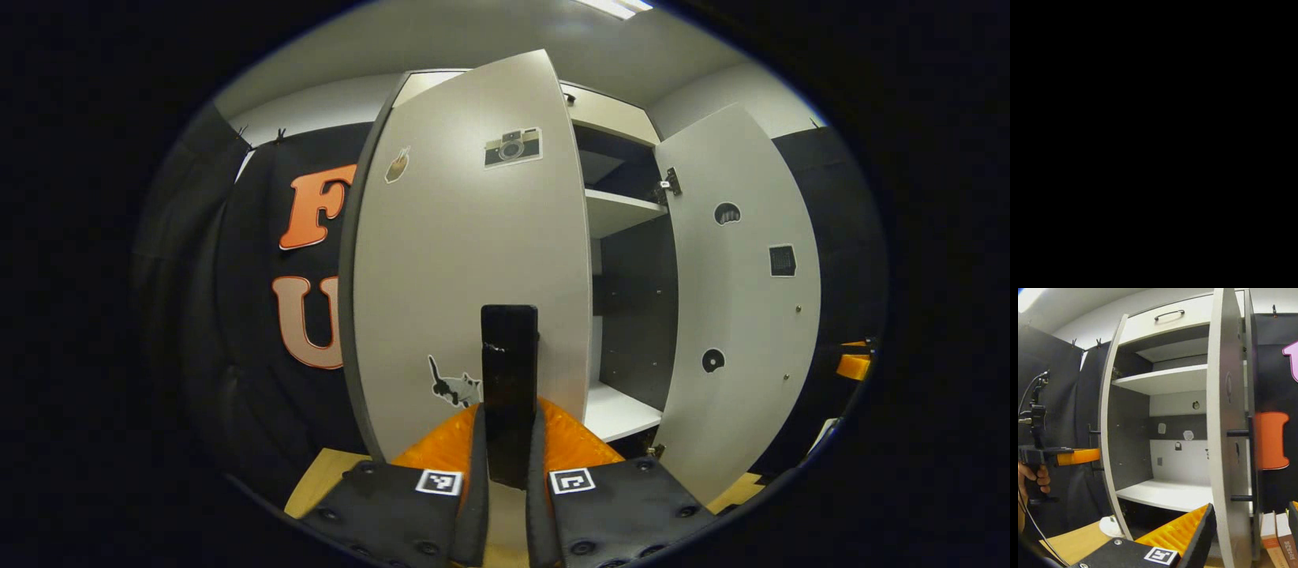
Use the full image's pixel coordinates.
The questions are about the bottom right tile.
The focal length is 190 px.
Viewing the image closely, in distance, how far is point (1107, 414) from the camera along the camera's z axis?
688 millimetres

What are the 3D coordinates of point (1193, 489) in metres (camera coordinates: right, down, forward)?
(0.125, 0.276, 0.719)

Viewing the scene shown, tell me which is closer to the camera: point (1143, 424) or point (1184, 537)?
point (1184, 537)

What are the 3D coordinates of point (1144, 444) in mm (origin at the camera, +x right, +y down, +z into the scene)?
(-65, 83, 884)

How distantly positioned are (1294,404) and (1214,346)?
2.491 feet

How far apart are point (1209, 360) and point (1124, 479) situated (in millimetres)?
671

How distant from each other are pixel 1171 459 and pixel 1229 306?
2.420 ft

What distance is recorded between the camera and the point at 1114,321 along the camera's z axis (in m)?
1.892

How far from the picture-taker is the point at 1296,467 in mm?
691

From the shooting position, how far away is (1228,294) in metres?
0.236

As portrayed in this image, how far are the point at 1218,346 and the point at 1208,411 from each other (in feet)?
0.306

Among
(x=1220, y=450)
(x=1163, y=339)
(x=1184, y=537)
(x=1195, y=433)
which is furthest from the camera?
(x=1195, y=433)

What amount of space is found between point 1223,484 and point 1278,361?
2.885 ft

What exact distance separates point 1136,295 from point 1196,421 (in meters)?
2.134

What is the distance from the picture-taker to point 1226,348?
0.230 m

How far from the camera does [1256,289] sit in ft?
3.197

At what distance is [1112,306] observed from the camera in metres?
1.994

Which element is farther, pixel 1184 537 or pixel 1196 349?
pixel 1196 349

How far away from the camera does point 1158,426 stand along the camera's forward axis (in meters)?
0.897

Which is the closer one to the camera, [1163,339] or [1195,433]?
[1163,339]

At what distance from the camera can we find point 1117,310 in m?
1.917

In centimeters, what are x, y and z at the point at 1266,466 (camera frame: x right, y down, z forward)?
(49.6, 21.9, 76.5)

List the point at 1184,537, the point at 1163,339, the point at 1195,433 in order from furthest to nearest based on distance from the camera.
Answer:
1. the point at 1195,433
2. the point at 1163,339
3. the point at 1184,537
